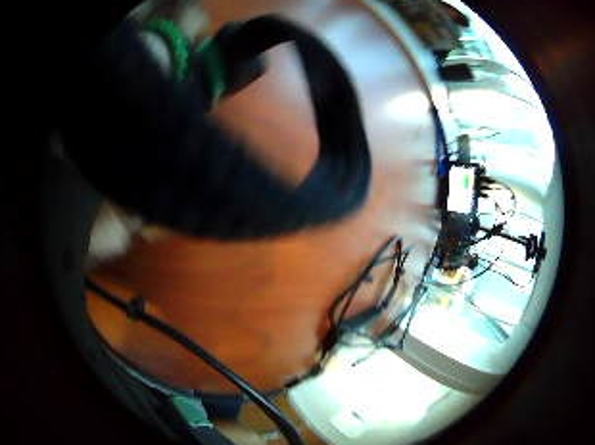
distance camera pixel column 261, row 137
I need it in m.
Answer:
0.081 meters.
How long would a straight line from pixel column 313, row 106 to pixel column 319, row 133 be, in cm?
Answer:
2.3 centimeters.
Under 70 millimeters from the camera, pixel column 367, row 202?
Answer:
No.
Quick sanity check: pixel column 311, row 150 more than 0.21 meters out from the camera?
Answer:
No.
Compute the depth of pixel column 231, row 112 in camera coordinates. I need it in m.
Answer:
0.067 meters.
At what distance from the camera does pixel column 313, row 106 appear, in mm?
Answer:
92 millimeters.
